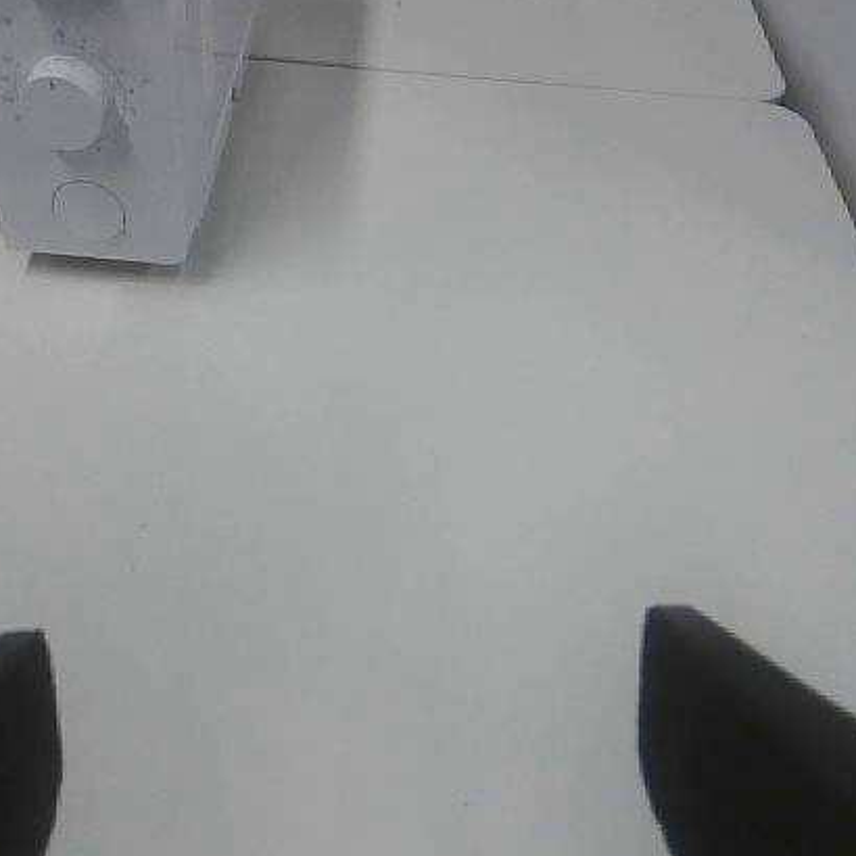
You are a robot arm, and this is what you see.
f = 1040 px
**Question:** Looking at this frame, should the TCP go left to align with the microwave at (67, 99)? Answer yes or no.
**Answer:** Yes

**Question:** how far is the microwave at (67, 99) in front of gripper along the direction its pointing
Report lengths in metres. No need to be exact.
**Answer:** 0.37 metres

